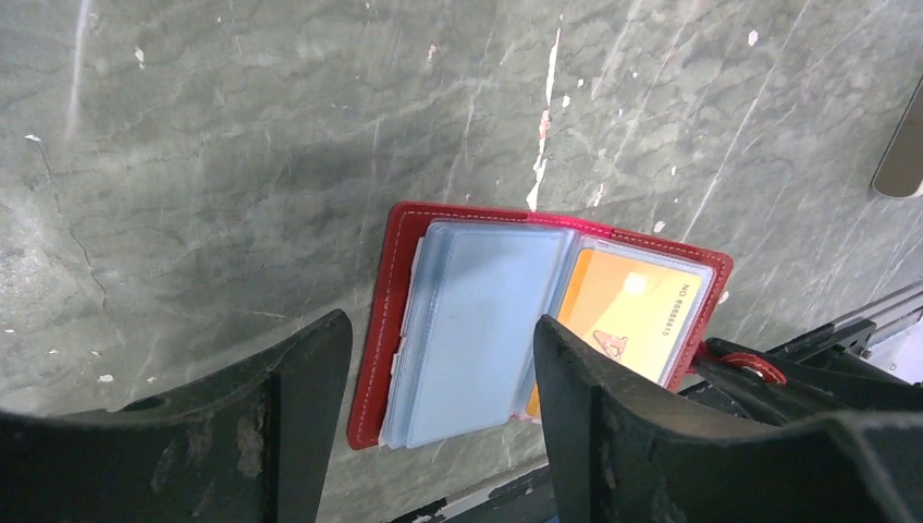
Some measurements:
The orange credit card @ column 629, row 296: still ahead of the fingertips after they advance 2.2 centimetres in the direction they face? Yes.
